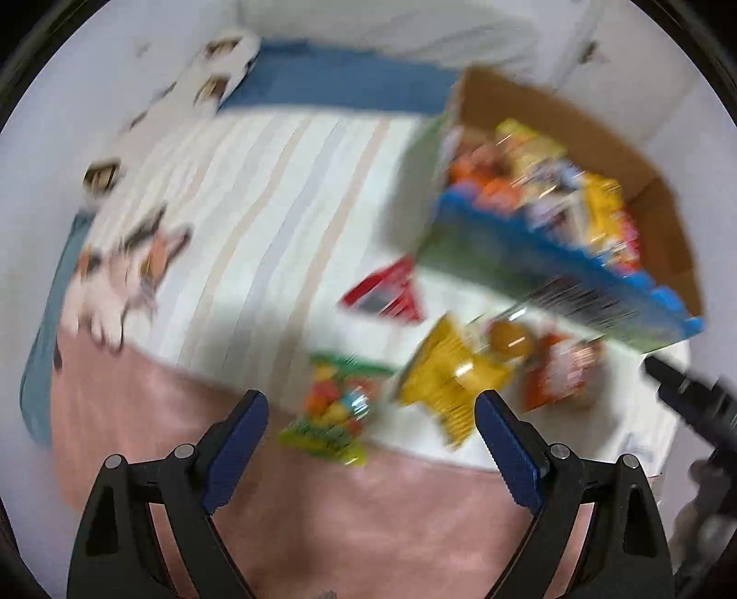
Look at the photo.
Between the surface at (219, 428) and the surface at (421, 366), which is nearer the lens? -> the surface at (219, 428)
Between the surface at (170, 221) and the surface at (246, 116), which is nearer the lens? -> the surface at (170, 221)
Between the surface at (156, 176) and the surface at (445, 548), which is nearer the lens? -> the surface at (445, 548)
How far is the surface at (421, 366) from the surface at (347, 426)? Round it. Say it as you would aloud. -> seven centimetres
How much distance separates the camera from the surface at (347, 426)? Round it. Say it as you would aloud. -> twenty centimetres
Taking depth into account, what's the distance between the surface at (156, 176) and the surface at (246, 116)? Round it. Say it as you would aloud. -> fourteen centimetres
